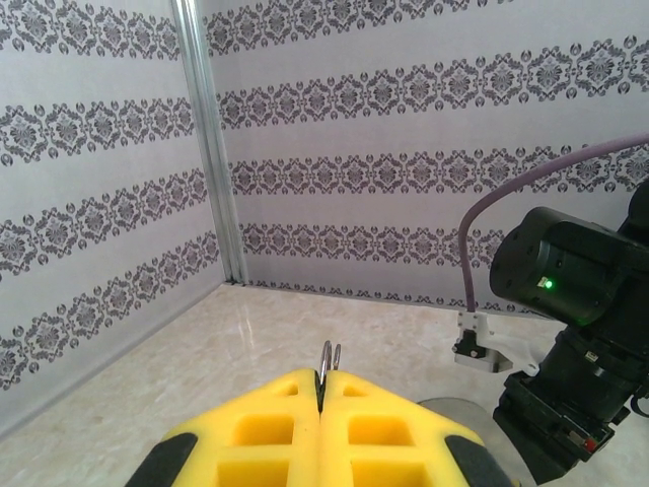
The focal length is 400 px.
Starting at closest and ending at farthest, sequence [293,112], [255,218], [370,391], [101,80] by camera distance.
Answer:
[370,391], [101,80], [293,112], [255,218]

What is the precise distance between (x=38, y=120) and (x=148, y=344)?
358mm

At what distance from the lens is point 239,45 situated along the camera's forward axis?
72.8cm

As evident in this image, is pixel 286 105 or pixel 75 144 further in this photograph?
pixel 286 105

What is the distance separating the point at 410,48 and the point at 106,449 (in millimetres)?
676

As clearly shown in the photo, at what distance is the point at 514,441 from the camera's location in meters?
0.301

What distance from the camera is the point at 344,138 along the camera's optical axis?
70.8cm

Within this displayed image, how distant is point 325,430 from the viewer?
66 millimetres

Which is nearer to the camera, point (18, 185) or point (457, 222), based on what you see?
point (18, 185)

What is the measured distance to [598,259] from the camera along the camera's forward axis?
0.811ft

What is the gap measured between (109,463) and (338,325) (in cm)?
34.8

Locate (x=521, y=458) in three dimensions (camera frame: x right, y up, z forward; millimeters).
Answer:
(154, -159, 297)

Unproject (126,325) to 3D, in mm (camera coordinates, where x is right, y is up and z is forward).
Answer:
(-320, -131, 663)

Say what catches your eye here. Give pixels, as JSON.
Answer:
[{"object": "keyring", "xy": [327, 355]}]

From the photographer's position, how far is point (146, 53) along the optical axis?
0.679 m

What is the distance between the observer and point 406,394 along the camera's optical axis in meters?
0.470

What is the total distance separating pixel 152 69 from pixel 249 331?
48.3 cm

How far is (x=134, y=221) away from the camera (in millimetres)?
671
